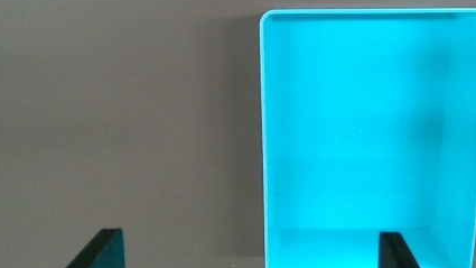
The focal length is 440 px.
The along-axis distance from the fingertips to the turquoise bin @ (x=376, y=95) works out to 0.39 meters.
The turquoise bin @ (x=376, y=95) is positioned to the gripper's right.
